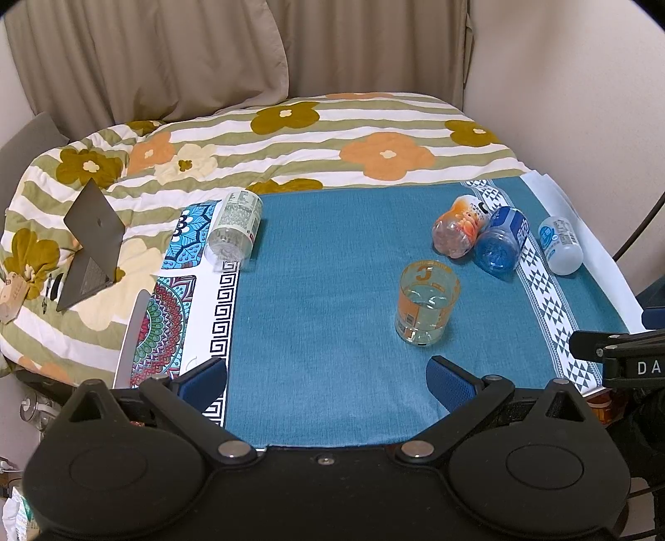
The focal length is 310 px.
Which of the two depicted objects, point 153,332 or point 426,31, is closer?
point 153,332

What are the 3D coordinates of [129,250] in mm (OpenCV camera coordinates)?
(-528, -104, 707)

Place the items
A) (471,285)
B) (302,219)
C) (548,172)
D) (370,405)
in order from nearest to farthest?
(370,405) < (471,285) < (302,219) < (548,172)

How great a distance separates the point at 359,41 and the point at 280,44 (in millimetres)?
322

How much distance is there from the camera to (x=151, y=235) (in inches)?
29.04

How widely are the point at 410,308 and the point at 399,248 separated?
14.3 centimetres

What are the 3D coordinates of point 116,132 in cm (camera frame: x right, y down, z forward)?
(-95.0, -71.1, 103.0)

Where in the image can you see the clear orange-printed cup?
(427, 302)

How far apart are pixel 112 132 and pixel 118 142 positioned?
8.5 cm

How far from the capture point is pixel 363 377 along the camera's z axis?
31.2 cm

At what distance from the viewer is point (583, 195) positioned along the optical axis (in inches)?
26.20

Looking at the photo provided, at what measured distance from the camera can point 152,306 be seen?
1.205 ft

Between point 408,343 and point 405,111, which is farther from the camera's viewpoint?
point 405,111

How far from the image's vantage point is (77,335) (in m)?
0.579

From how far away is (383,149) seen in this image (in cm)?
88.9

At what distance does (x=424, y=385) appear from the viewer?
0.301m

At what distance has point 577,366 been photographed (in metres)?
0.287

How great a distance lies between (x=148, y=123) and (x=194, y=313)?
1.268 meters
